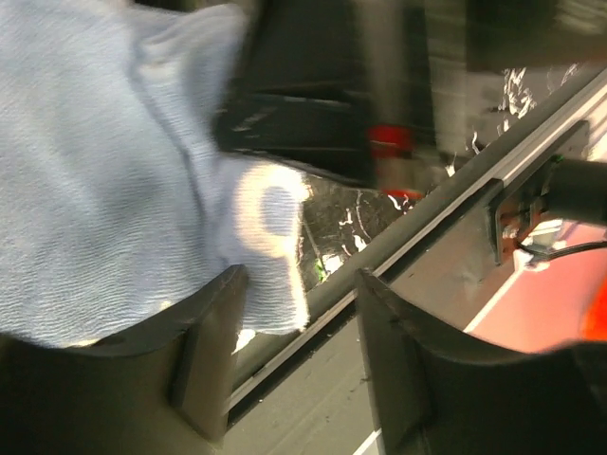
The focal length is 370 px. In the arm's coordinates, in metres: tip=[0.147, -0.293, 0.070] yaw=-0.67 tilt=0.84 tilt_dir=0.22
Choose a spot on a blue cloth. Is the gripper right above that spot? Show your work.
Blue cloth: pixel (125, 209)
Spot straight below the gripper: (284, 270)
Gap right in the image ~ -0.055 m
Gap up in the image ~ 0.028 m
Image right, in the arm's axes = (cos(yaw), sin(yaw)) = (cos(-0.67), sin(-0.67)) = (0.784, -0.621)
Image up, in the arm's axes = (-sin(yaw), cos(yaw)) = (0.621, 0.784)
Move = gap right * image right + gap up * image up = -0.055 * (0.784, -0.621) + 0.028 * (0.621, 0.784) = (-0.026, 0.056) m
Goal = tip + move = (0.147, -0.293) + (-0.026, 0.056) = (0.121, -0.237) m
Distance to move = sqrt((-0.026)**2 + 0.056**2) = 0.062 m
Lined up (within 0.02 m)? 0.062 >= 0.02, so no
